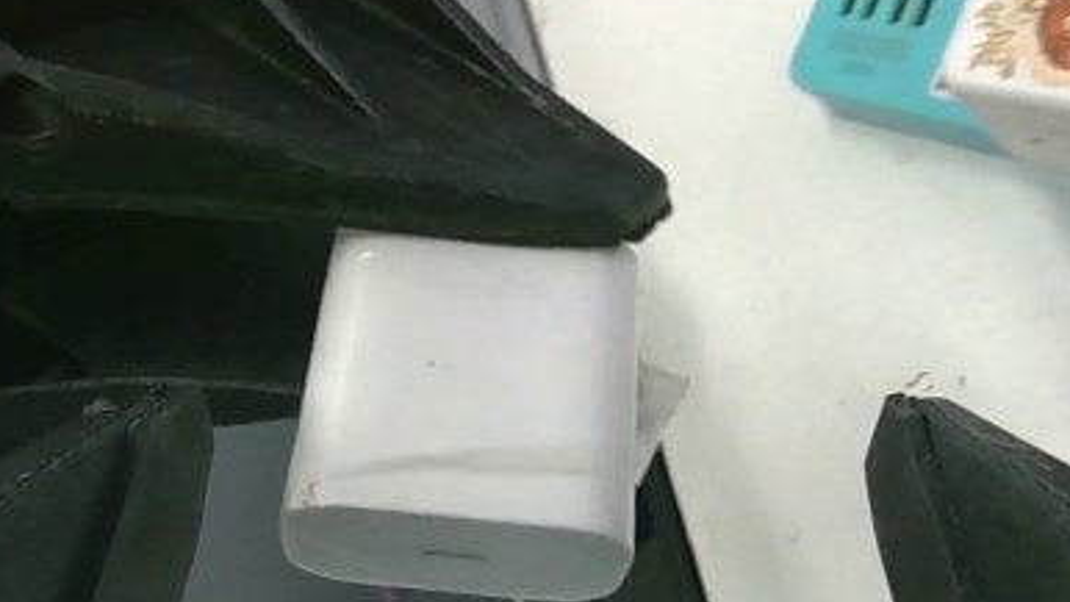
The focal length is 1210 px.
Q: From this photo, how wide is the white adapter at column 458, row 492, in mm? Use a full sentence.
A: The white adapter at column 458, row 492 is roughly 39 mm across.
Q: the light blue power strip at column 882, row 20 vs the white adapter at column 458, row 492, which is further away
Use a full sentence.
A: Comparing how far the light blue power strip at column 882, row 20 and the white adapter at column 458, row 492 are from the camera, the farther is the light blue power strip.
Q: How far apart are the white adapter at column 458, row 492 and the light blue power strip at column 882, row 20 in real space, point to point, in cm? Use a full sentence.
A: The straight-line distance between the white adapter at column 458, row 492 and the light blue power strip at column 882, row 20 is 33.6 cm.
